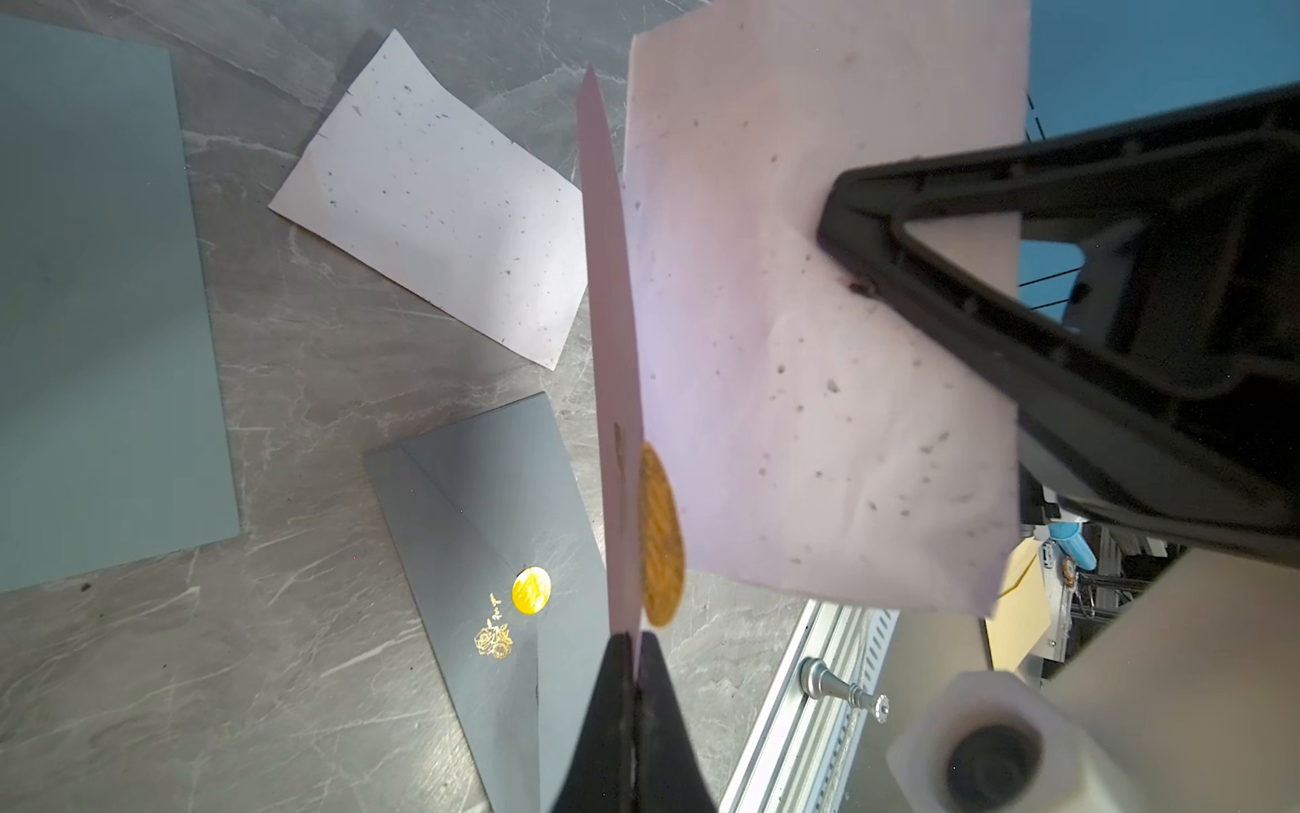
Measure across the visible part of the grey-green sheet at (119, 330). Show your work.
True size ≈ 22.1 cm
Edge pixels: (119, 41), (119, 564)
Apparent size = 564 − 41 = 523 px
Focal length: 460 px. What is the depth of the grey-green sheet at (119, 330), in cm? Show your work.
Distance = focal length × true size / apparent size = 460 × 22.1 / 523 = 19.4 cm
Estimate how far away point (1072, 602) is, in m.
0.77
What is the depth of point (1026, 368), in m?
0.08
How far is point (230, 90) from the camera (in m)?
0.23
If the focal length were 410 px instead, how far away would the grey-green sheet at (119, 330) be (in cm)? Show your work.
Distance = focal length × true size / apparent size = 410 × 22.1 / 523 = 17.3 cm
